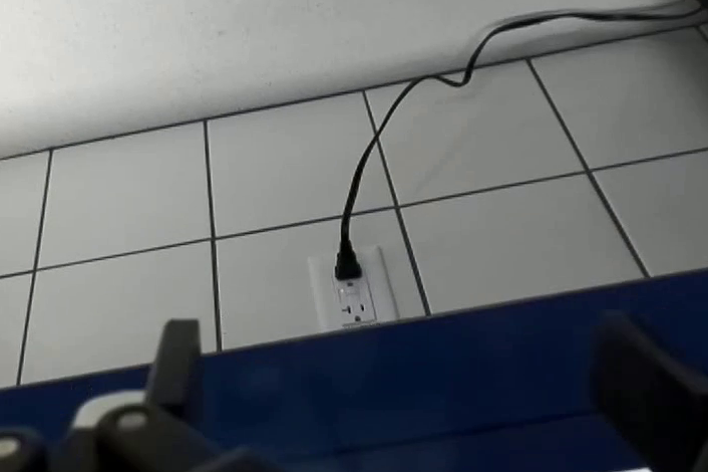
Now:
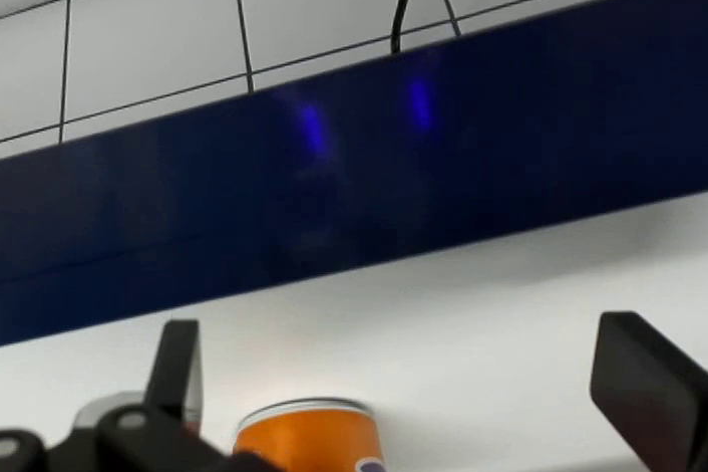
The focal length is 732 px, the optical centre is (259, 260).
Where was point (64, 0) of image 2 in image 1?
[47, 152]
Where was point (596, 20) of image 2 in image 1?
[488, 327]
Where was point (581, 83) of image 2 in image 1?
[475, 379]
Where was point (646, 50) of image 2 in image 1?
[523, 357]
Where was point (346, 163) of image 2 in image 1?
[298, 427]
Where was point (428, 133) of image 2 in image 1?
[362, 408]
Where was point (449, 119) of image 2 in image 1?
[378, 397]
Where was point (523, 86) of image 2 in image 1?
[434, 377]
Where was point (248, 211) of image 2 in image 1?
hidden
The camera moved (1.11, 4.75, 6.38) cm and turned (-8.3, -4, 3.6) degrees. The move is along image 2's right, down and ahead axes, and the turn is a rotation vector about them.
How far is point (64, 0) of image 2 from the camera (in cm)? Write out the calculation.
In image 1: (47, 152)
Lens distortion: small
Corrected for the turn = (47, 152) rotated by (8.3, 4, -3.6) degrees = (86, 56)
Shift in y = 56 − 0 = 56 px
Pixels from centre = 56 − 260 = -204 px
Depth = (focal length × move down − pixels from centre × move ahead) ÷ shift = (732 × 4.75 − (-204) × 6.38) ÷ 56 = (3477 − (-1301.52)) ÷ 56 = 4778.52 ÷ 56 = 85.3 cm
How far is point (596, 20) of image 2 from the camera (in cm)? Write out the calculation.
In image 1: (488, 327)
Lens distortion: small
Corrected for the turn = (488, 327) rotated by (8.3, 4, -3.6) degrees = (546, 205)
Shift in y = 205 − 20 = 185 px
Pixels from centre = 205 − 260 = -55 px
Depth = (focal length × move down − pixels from centre × move ahead) ÷ shift = (732 × 4.75 − (-55) × 6.38) ÷ 185 = (3477 − (-350.9)) ÷ 185 = 3827.9 ÷ 185 = 20.7 cm
